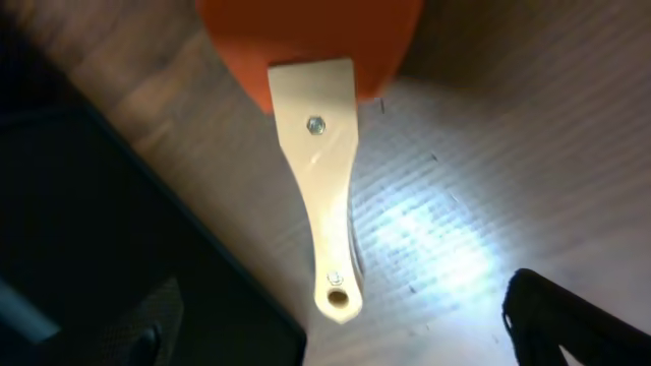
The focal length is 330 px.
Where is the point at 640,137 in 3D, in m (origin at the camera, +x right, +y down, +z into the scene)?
(0.126, -0.017, 0.130)

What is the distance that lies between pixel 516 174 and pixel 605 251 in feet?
0.19

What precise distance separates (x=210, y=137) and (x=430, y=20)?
111 millimetres

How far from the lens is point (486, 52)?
12.8 cm

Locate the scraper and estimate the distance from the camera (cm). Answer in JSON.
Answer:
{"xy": [316, 153], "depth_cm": 13.8}

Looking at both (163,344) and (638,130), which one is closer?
(163,344)

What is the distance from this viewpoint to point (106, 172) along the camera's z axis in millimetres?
156

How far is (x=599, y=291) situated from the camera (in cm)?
15.8

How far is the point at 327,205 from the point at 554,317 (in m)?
0.09

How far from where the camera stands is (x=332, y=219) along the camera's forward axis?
0.492ft

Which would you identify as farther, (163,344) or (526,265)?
(526,265)

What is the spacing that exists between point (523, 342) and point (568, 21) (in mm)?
114

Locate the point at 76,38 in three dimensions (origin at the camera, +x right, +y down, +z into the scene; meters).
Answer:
(-0.117, -0.068, 0.155)

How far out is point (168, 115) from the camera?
0.16 metres

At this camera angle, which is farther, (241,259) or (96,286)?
(241,259)

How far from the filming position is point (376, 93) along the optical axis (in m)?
0.13

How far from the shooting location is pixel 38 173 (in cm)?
13.1

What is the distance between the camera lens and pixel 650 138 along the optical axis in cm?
13.0
